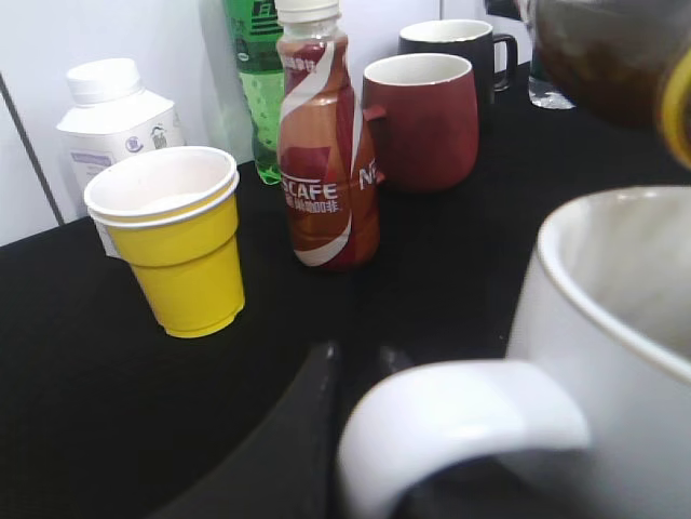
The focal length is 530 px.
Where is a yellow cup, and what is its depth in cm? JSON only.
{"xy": [178, 242], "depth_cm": 24.1}
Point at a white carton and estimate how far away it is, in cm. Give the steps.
Pixel: (112, 119)
Edges: (62, 136), (156, 94)
Apparent size = sqrt((156 - 62)**2 + (136 - 94)**2) = 103 px
Real size ~ 5.7 cm
Depth = focal length * real size / apparent size = 530 * 5.7 / 103 = 29.3 cm
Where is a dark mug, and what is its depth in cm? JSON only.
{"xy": [452, 49], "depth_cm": 42.5}
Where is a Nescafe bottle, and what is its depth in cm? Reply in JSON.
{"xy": [323, 152], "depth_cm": 27.6}
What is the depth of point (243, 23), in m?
0.350
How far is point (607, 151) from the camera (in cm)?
40.7
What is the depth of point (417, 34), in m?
0.470
